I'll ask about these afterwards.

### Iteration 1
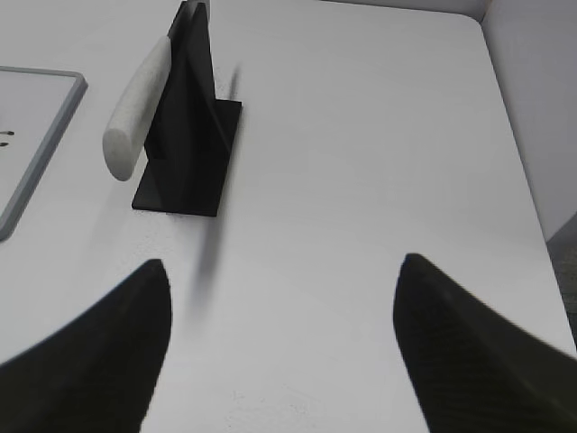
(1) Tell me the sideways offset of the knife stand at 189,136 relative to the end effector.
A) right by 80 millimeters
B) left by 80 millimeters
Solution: B

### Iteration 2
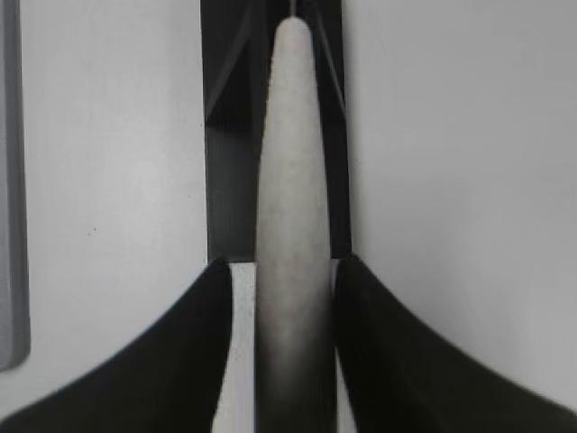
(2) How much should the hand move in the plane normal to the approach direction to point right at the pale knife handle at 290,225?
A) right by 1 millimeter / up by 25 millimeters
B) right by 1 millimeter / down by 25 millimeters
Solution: A
